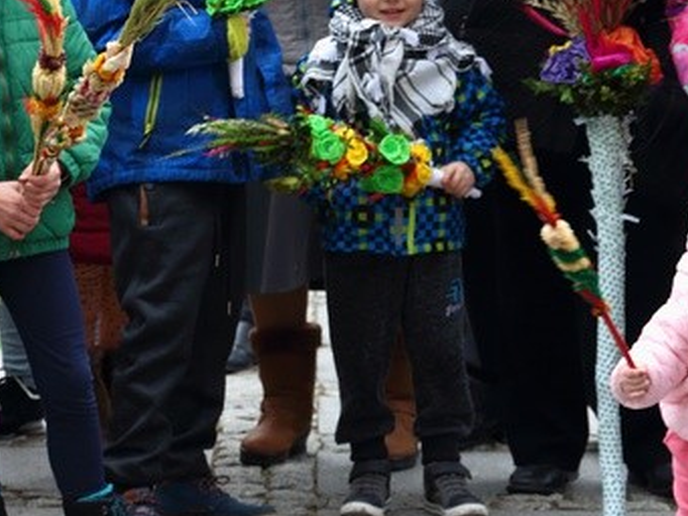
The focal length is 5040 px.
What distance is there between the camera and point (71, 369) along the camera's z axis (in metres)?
12.1

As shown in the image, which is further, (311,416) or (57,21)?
(311,416)

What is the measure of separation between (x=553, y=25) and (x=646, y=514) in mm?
1415

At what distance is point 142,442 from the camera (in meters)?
13.4

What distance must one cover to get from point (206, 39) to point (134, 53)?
0.19m

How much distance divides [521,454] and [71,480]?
2.60 m

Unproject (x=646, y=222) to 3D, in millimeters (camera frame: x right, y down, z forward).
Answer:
(859, -100, 14298)

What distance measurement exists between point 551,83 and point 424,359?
3.22 feet

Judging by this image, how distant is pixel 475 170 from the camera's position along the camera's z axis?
45.1 feet

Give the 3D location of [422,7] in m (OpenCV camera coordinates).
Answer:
(0.21, -0.69, 13.76)

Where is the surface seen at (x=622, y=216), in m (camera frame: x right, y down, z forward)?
(0.75, -0.11, 13.64)

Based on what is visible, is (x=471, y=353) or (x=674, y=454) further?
(x=471, y=353)

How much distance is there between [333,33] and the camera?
44.8 ft

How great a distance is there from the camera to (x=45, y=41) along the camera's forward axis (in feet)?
38.2

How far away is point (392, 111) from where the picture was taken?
13.5m

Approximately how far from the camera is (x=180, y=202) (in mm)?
13227

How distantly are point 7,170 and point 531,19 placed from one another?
2.39m

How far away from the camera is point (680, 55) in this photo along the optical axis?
13346mm

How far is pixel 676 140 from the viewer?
1388 cm

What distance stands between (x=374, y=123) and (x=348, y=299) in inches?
25.4

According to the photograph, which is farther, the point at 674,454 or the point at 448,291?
the point at 448,291
